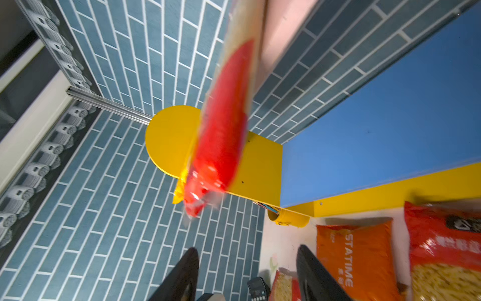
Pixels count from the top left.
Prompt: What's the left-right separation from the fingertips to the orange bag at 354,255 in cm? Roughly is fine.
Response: right: 23

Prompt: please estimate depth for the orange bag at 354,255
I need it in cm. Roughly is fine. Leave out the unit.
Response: 35

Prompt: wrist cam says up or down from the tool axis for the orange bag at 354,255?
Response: down

